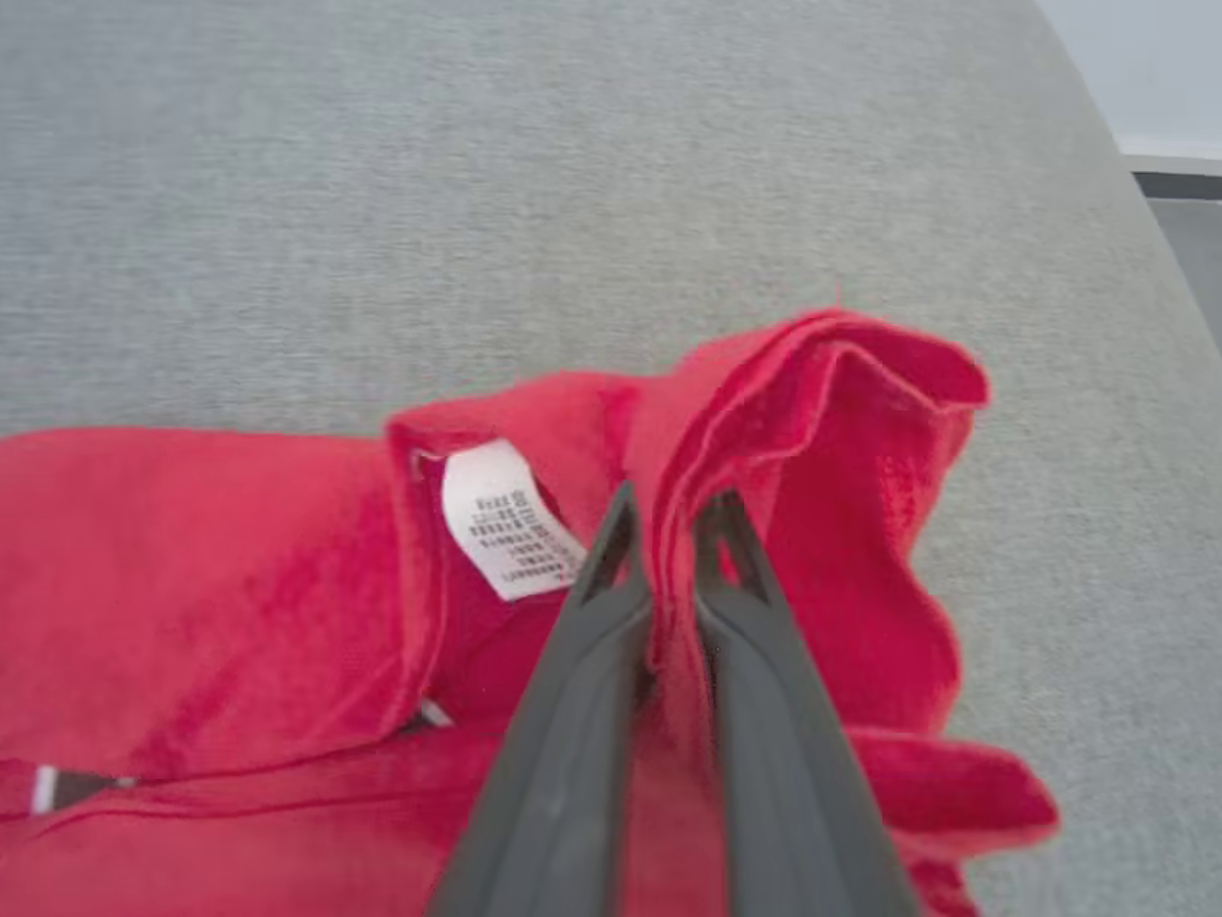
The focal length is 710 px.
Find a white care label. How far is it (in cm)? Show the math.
Position in the image: (504, 518)
Edge pixels: (456, 452), (551, 591)
Span in the image = √((551 − 456)² + (591 − 452)²) = 168 px
True span ≈ 3.1 cm
Distance from the camera = focal length × true span ÷ span in the image = 710 × 3.1 ÷ 168 = 13.1 cm
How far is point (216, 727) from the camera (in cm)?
13.9
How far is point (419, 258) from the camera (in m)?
0.20
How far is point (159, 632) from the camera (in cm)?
14.2
